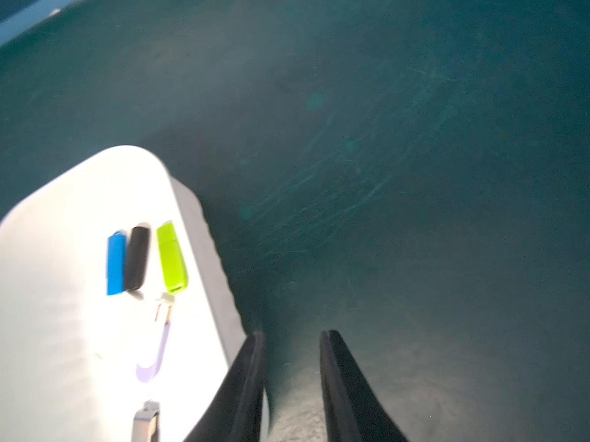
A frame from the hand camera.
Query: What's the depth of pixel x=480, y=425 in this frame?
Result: About 170 mm.
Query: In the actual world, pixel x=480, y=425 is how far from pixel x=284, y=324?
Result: About 141 mm.
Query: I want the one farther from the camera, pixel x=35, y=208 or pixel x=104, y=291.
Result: Pixel x=104, y=291.
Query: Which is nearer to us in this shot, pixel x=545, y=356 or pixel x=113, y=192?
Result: Pixel x=545, y=356.
